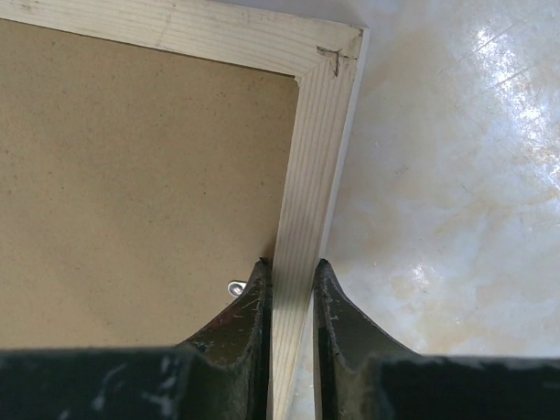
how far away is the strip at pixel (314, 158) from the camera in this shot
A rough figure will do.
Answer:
14 centimetres
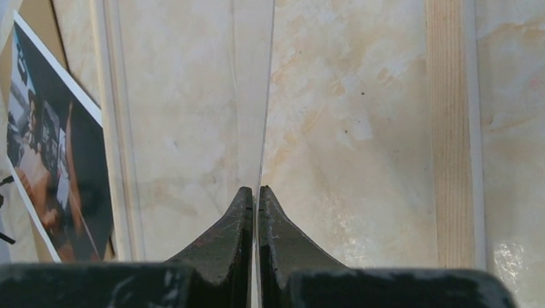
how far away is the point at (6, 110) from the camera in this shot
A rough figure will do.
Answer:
65 centimetres
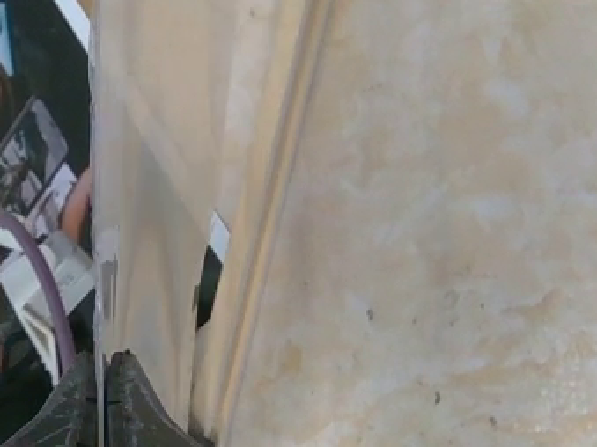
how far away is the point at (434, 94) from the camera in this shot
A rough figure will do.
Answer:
44 centimetres
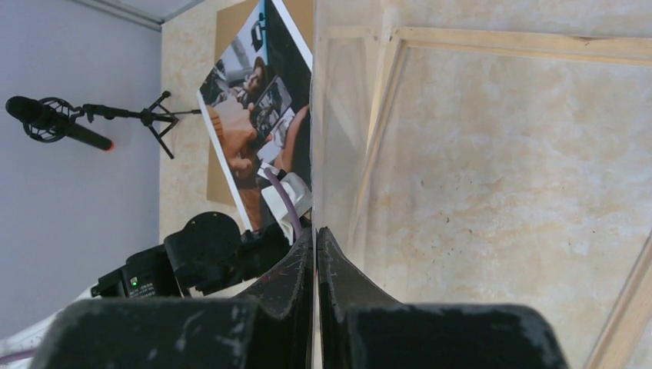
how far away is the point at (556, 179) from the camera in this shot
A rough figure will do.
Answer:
34 centimetres
